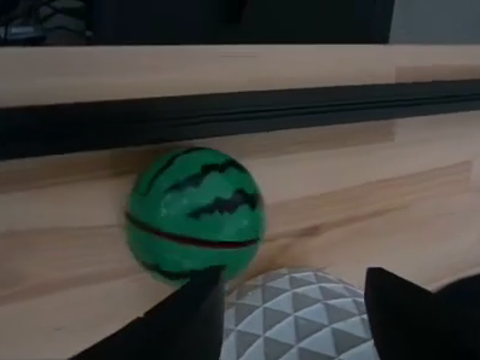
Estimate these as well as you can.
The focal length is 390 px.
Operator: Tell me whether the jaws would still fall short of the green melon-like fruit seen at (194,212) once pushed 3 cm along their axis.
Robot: Yep
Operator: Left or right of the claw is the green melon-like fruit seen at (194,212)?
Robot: Left
